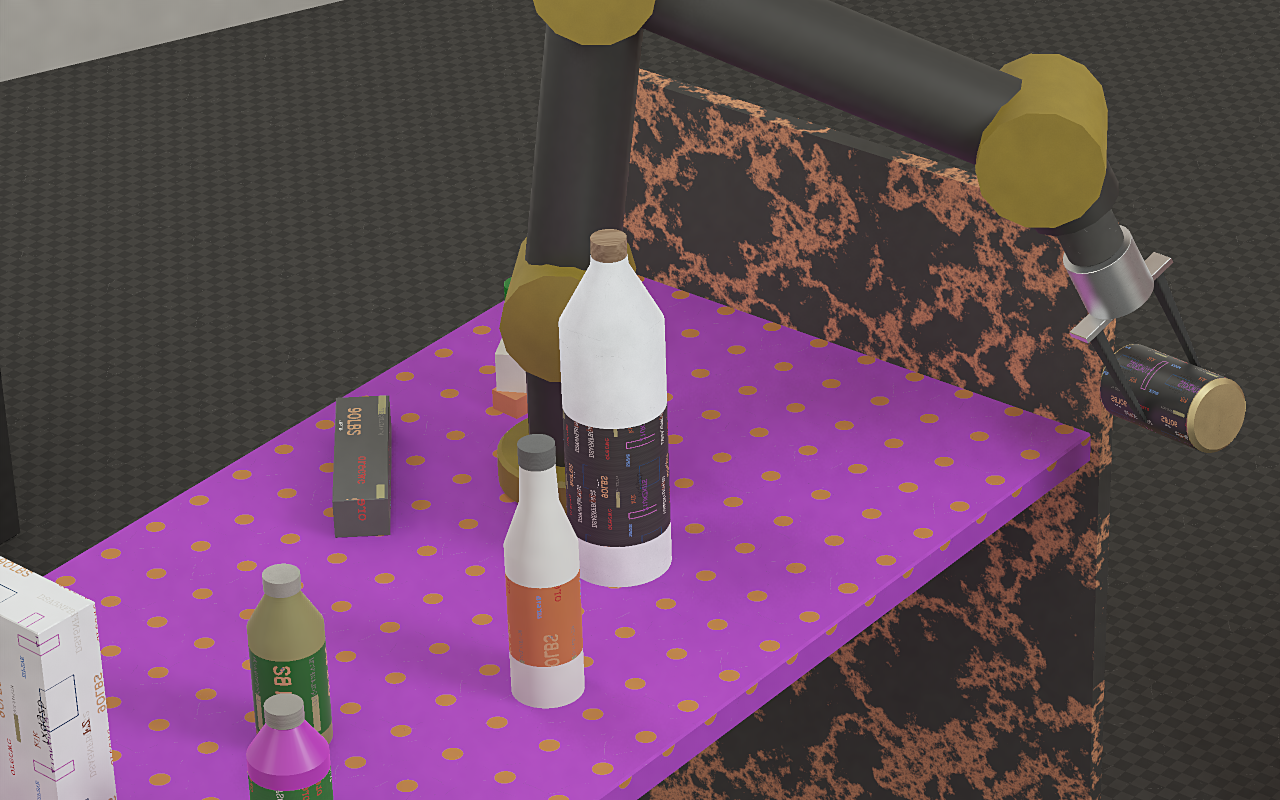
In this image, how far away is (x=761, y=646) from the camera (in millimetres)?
3408

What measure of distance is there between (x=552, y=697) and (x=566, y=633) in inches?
2.34

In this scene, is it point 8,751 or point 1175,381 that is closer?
point 8,751

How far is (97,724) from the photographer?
10.453ft

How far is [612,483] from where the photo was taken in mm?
3444

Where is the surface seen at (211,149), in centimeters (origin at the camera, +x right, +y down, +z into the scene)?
(-60.8, -35.5, 585.0)

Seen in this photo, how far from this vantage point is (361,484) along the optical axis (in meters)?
3.581

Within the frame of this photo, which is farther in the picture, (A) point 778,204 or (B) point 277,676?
(A) point 778,204

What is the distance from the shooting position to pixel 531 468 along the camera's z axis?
3245 millimetres

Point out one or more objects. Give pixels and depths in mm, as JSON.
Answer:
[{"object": "box", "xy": [362, 467], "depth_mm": 3606}]

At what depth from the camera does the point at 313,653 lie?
3.251 m

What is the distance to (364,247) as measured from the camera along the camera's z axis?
557.5 cm

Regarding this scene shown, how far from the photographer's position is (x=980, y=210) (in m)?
3.669

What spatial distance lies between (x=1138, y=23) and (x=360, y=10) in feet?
3.841

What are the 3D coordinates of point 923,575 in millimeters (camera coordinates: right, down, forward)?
(243, 150, 3530)

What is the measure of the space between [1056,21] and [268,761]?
328.1 centimetres

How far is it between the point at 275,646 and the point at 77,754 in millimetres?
177

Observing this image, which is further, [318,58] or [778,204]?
[318,58]
